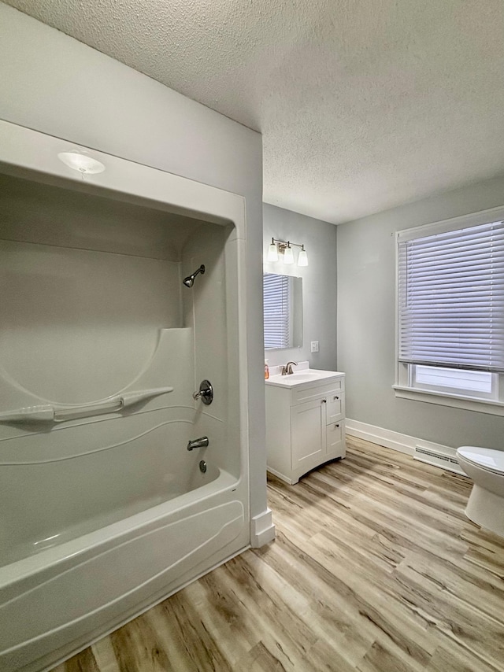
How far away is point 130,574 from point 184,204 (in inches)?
65.8

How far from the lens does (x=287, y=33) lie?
115 cm

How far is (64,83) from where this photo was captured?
1144 millimetres

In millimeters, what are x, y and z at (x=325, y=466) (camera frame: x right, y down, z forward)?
(674, 1193, 2693)

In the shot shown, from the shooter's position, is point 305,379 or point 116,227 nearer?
point 116,227

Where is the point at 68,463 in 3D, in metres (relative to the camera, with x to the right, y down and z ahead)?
(-1.03, 0.71, 1.64)

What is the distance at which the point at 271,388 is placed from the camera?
2492 millimetres

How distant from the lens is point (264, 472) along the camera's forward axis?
179cm

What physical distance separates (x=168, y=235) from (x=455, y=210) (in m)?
2.44

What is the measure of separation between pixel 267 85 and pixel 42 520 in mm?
2497

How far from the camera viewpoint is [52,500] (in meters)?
1.59

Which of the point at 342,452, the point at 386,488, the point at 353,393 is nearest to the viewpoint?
the point at 386,488

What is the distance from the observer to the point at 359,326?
330 cm

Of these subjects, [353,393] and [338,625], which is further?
[353,393]

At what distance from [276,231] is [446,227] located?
1510 mm

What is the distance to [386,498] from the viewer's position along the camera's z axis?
2191mm

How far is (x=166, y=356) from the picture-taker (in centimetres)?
201

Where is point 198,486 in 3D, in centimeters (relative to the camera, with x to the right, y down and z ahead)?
(-36, 102, 200)

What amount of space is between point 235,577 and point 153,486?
0.74 metres

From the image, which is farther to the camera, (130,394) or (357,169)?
(357,169)

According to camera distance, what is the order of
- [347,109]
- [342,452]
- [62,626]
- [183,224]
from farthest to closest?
[342,452] → [183,224] → [347,109] → [62,626]

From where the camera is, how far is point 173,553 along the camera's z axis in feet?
4.53

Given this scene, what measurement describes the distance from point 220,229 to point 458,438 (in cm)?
265
